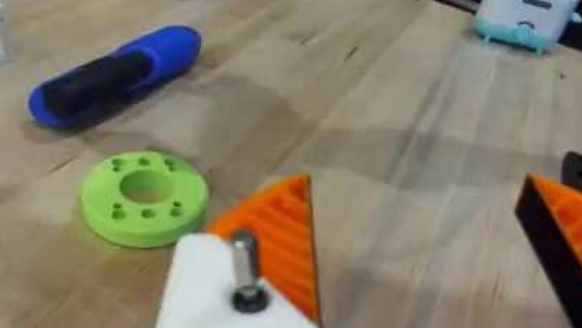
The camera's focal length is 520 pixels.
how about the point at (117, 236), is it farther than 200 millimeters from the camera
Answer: Yes
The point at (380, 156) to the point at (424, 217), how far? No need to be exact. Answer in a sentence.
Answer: That's roughly 85 millimeters.
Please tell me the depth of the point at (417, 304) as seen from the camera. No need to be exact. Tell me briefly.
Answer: Looks like 363 millimeters.
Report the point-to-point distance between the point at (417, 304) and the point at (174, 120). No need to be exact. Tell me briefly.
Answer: approx 268 millimeters
